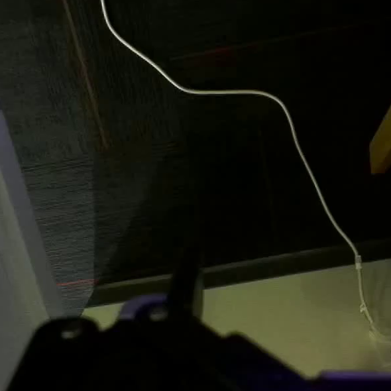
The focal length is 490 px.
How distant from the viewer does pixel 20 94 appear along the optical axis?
1.33m

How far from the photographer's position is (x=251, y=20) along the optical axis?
1.21 metres

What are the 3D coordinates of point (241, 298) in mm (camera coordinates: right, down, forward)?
(126, 280, 1305)

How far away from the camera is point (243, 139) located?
51.66 inches

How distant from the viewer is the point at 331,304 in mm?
1172

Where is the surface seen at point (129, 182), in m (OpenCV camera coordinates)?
(-0.181, -0.035, 1.383)

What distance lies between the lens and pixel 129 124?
132.9 cm

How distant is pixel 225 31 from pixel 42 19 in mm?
452

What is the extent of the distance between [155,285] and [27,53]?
28.12 inches

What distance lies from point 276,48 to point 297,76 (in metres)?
0.09

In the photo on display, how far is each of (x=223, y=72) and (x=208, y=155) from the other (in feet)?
0.73

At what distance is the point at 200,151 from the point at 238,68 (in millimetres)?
241

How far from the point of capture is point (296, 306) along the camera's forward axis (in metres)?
1.20

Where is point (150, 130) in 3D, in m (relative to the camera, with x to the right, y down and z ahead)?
(-0.119, -0.173, 1.329)

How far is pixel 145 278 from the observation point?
1.48 metres

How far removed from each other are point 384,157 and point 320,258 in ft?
1.12

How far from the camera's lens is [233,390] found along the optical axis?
82mm

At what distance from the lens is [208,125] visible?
130.8 centimetres
